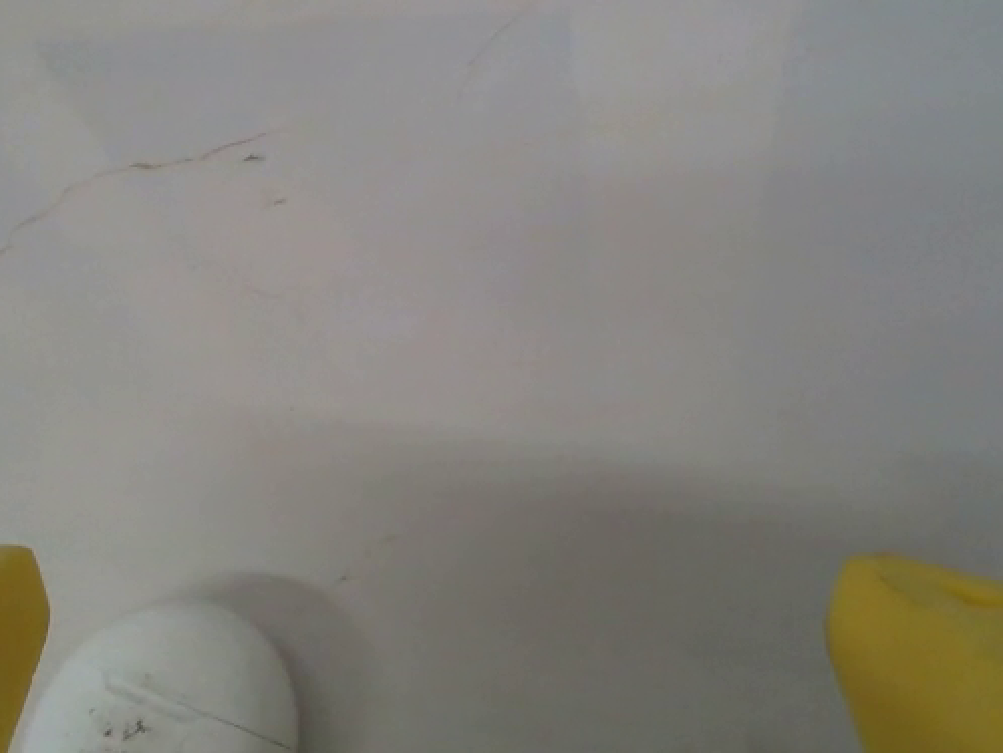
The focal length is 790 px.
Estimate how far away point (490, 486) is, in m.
0.17
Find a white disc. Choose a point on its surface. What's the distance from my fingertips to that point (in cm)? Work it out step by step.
Where the fingertips would meet: pixel (434, 589), depth: about 9.4 cm
White disc: pixel (174, 699), depth: about 13.5 cm
Ahead = object depth - fingertip depth = 13.5 - 9.4 = 4.1 cm
Right of the fingertips: about -4.4 cm
Down from the fingertips: about 3.4 cm
Total distance = sqrt(ahead^2 + right^2 + down^2) = sqrt(4.1^2 + (-4.4)^2 + 3.4^2) = 6.9 cm
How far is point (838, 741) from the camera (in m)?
0.13
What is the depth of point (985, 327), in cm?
16.6
